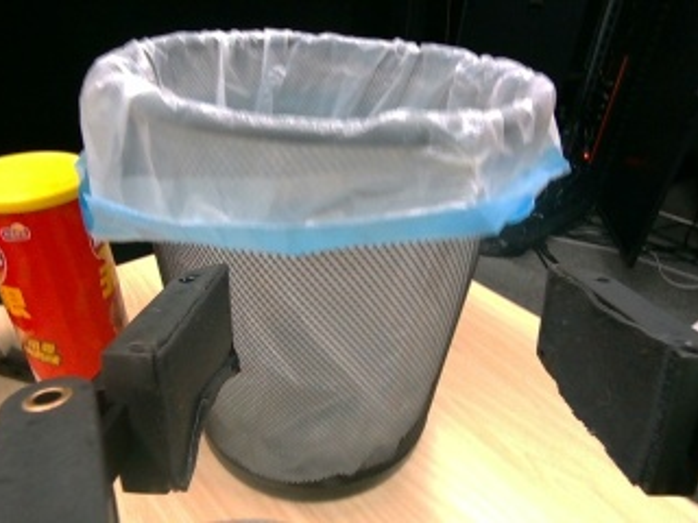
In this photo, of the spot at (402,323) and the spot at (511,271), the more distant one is the spot at (511,271).
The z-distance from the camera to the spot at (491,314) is 51.9 centimeters.
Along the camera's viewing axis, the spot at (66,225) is 25.7 centimeters out.
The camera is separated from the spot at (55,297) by 27.2 centimeters.
